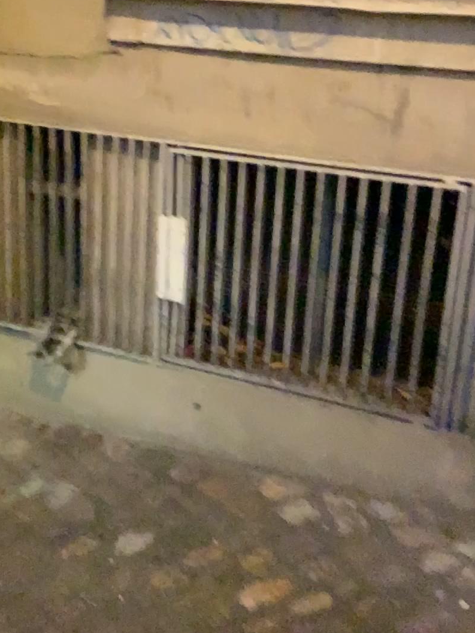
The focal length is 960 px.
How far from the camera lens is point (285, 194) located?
265cm

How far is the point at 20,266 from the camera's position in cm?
279

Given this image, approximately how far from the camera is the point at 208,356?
2570mm

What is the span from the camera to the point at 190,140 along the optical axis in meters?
2.38

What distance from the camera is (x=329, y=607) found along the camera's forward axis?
2.00 m

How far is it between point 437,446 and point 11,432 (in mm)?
1229

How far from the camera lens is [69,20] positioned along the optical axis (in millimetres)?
2439

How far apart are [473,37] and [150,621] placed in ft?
4.55

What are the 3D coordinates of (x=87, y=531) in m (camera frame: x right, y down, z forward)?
(-0.36, 0.51, 2.28)

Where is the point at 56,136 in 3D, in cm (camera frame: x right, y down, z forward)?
(-49, -49, 258)

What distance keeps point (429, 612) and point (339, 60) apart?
1.20 meters

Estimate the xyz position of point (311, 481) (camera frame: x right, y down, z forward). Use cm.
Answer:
(19, 42, 246)

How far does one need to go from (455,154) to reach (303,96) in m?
0.38

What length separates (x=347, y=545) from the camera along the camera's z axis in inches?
87.0

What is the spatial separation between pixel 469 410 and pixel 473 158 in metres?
0.58

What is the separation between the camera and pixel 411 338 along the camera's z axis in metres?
2.34

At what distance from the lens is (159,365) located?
2623mm
